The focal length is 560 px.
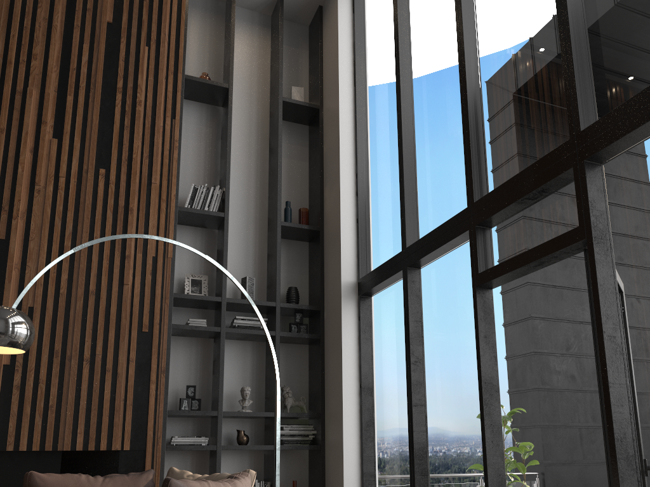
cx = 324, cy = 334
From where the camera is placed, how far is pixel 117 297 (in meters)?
4.54

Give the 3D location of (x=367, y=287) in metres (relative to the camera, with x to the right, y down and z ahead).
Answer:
(0.37, -0.41, 4.88)

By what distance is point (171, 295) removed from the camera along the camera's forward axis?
485cm

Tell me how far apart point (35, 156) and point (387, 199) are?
2938 millimetres

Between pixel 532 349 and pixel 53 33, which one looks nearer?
pixel 53 33

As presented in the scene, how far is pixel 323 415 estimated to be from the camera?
16.9 ft

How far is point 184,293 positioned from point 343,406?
73.1 inches

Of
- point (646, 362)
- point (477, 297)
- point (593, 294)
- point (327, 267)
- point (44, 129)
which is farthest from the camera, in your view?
point (327, 267)

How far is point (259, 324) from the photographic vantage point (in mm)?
5183

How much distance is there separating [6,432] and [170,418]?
131 cm

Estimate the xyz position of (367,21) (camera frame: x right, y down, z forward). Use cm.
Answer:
(42, -313, 557)

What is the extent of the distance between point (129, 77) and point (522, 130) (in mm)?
3523

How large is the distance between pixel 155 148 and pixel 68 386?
2175 mm

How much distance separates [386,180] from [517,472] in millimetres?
3819

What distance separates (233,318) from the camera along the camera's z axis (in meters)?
5.37

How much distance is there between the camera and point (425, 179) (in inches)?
168

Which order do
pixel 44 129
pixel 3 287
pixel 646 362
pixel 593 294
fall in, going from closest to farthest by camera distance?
1. pixel 646 362
2. pixel 593 294
3. pixel 3 287
4. pixel 44 129

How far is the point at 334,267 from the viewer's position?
5204 mm

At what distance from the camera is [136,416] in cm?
442

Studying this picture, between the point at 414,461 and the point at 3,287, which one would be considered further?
the point at 3,287

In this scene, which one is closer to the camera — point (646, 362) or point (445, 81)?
point (646, 362)

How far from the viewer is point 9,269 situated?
425cm

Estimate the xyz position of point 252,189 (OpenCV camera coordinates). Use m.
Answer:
(-0.74, -1.48, 5.71)
